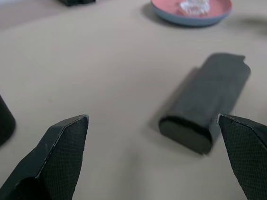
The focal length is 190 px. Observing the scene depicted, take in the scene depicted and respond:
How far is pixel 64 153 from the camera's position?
0.070 m

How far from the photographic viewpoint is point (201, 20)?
1.284ft

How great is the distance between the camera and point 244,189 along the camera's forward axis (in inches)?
3.01

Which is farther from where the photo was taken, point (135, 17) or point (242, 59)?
point (135, 17)

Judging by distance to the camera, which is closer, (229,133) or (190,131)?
(229,133)

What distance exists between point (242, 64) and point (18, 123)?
29.3cm

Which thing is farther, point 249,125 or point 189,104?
point 189,104

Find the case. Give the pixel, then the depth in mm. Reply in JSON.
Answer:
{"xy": [205, 101], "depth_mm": 195}

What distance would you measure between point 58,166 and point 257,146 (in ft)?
0.237

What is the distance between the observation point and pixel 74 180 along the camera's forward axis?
78mm

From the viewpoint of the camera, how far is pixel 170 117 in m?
0.184

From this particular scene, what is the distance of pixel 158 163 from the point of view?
0.181 metres

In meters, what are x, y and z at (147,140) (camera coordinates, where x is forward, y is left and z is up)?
(0.200, -0.015, -0.044)

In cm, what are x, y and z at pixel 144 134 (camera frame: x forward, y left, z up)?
(20.7, -1.2, -3.8)

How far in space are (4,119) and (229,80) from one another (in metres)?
0.259

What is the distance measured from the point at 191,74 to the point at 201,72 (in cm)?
4.6

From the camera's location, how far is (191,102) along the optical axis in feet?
0.638

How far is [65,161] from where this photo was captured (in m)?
0.070
